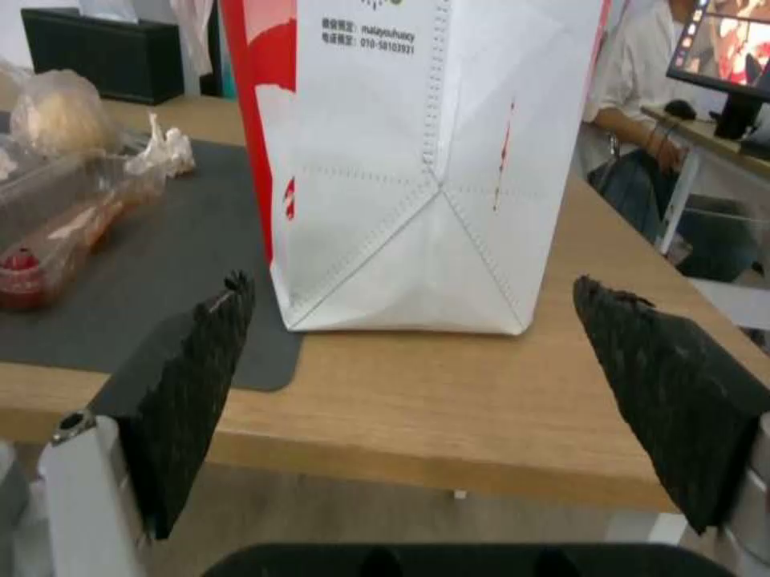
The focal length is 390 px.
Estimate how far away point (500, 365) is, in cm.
29.8
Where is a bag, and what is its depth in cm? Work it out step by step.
Location: (400, 161)
Opposite edges: (253, 167), (569, 167)
Apparent size = 569 − 253 = 316 px
Real size ≈ 23.2 cm
Distance = focal length × real size / apparent size = 390 × 23.2 / 316 = 28.6 cm
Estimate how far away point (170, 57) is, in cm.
72.7
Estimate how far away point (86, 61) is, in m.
0.669
